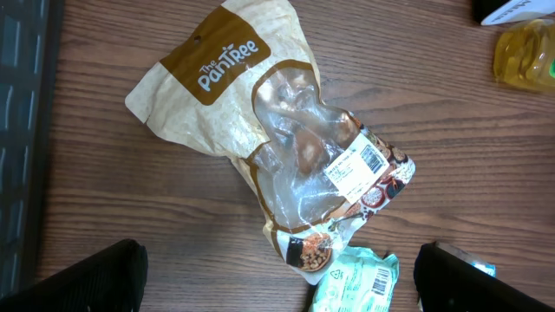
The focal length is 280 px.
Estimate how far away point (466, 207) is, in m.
0.30
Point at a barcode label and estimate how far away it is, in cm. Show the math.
Pixel: (382, 276)
Edge pixels: (377, 294), (385, 269)
Apparent span = √((385 - 377)² + (294 - 269)²) = 26 px
Real span ≈ 2.4 cm
Distance = focal length × real span / apparent span = 280 × 2.4 / 26 = 25.8 cm
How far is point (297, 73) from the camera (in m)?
0.23
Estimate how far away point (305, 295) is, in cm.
27.5
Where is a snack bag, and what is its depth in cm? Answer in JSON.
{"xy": [224, 99], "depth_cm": 20.0}
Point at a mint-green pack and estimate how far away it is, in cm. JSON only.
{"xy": [359, 280], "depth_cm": 25.9}
